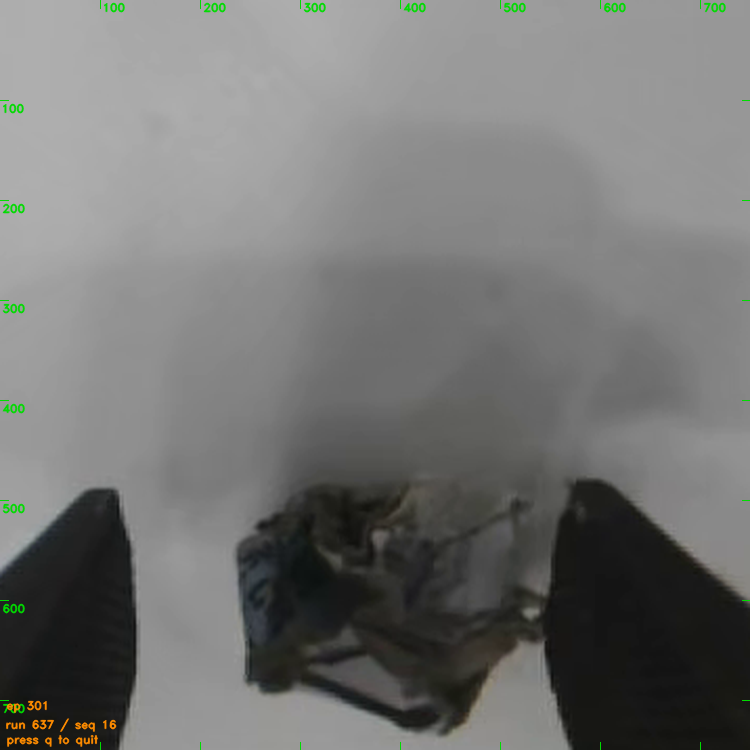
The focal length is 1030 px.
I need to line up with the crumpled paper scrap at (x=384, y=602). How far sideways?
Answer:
Right by 0.5 centimetres
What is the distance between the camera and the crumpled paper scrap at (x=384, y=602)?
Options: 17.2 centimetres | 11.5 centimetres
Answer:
11.5 centimetres
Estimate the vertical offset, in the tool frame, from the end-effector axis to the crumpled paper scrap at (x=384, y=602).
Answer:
Down by 0.5 centimetres
